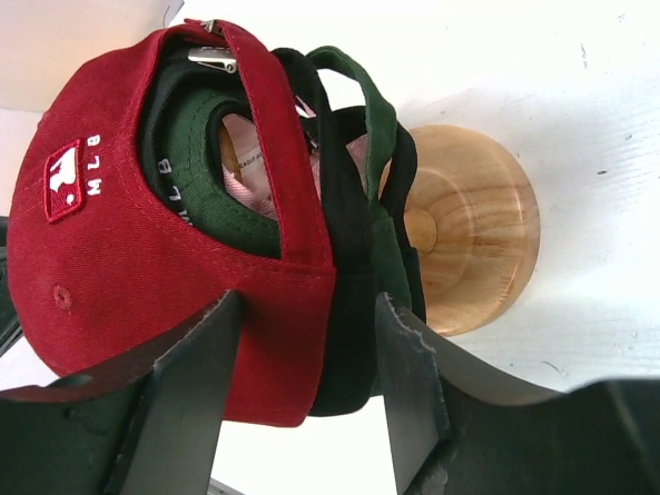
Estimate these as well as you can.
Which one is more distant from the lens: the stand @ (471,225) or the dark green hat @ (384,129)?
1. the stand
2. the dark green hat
1
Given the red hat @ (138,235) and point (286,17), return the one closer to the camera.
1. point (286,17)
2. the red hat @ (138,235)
2
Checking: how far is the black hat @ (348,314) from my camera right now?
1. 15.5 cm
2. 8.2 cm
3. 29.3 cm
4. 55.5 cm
1
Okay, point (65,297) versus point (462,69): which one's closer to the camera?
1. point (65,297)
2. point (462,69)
1
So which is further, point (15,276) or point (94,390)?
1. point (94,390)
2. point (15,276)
2
